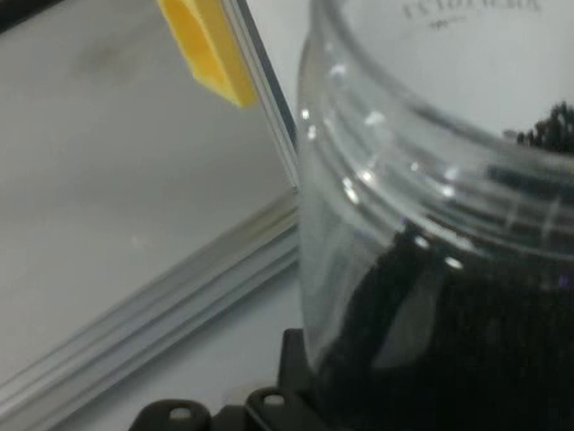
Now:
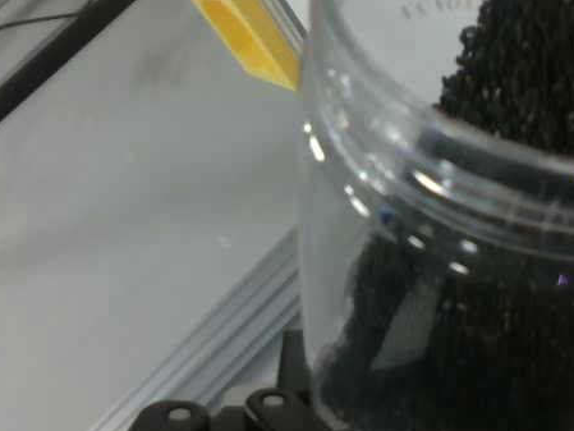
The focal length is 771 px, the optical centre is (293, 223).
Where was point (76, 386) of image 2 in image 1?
out of view
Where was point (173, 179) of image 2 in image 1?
[97, 172]
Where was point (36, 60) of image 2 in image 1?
out of view
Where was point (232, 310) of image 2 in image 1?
[132, 313]
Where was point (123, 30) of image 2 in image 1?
[75, 14]
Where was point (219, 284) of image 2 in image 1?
[123, 286]
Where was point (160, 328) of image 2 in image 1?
[53, 319]
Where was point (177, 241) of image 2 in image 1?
[88, 234]
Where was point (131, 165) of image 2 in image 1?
[55, 149]
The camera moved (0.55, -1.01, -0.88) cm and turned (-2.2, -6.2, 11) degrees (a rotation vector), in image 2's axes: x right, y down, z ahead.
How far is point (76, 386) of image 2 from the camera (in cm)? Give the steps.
In image 1: out of view, so can't triangulate
Depth by eye: about 112.1 cm
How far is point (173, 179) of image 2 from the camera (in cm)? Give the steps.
In image 1: (97, 172)
Lens distortion: small
Corrected for the turn = (97, 172) rotated by (2.2, 6.2, -11) degrees = (174, 174)
Parallax in y = 174 - 179 = -5 px, too small to triangulate
Depth by eye: about 137.3 cm
